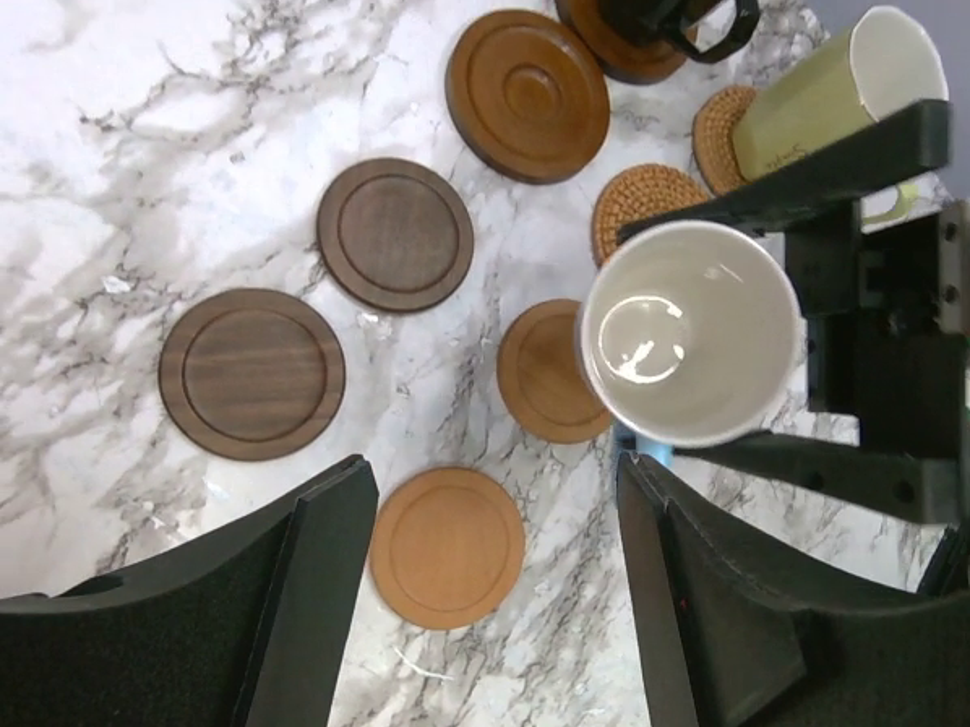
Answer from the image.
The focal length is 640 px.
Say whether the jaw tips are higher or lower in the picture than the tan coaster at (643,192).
lower

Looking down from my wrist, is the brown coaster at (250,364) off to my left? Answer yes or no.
yes

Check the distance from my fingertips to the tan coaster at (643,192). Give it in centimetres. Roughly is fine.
about 33 centimetres

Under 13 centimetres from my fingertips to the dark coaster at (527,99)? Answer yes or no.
no

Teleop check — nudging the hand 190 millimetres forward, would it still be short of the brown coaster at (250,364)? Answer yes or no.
no

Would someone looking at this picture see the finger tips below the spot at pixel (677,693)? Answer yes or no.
no

